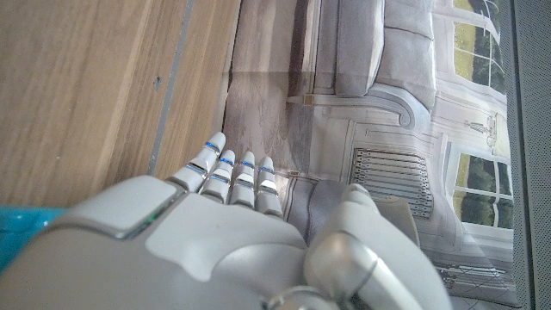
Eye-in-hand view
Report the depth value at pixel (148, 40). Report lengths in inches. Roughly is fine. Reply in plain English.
From the look of it, pixel (148, 40) is 8 inches from the camera.
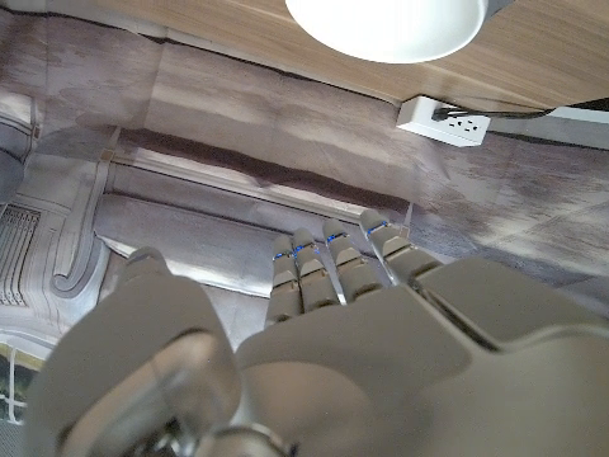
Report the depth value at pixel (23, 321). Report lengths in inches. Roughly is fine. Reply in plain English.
From the look of it, pixel (23, 321) is 20 inches from the camera.
